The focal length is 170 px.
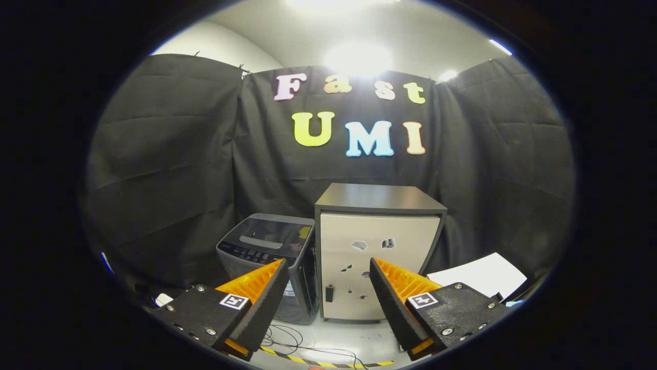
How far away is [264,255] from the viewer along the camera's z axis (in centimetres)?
55.2

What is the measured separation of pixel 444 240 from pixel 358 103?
4.492 feet

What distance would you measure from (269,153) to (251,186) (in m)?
0.313

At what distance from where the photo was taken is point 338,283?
0.579 metres

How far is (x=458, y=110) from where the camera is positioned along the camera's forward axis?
0.881 meters

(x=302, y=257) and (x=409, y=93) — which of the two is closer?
(x=302, y=257)

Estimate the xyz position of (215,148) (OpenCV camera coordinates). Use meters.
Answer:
(-0.794, -0.339, 0.904)

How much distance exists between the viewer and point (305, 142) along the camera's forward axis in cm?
118.4

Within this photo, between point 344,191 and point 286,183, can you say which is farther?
point 286,183

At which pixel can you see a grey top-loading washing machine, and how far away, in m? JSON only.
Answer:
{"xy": [267, 257], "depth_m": 0.544}

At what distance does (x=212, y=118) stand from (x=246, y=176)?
55.8 cm

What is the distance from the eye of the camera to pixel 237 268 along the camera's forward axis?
523 mm

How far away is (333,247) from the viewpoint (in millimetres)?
525

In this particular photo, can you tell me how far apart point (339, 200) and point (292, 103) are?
1.069m

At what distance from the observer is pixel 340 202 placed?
19.58 inches

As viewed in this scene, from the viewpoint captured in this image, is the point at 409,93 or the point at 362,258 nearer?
the point at 362,258

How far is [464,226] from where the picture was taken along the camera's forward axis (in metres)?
0.877

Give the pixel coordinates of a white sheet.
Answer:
(480, 275)

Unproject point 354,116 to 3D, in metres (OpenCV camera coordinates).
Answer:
(0.170, -0.649, 1.149)
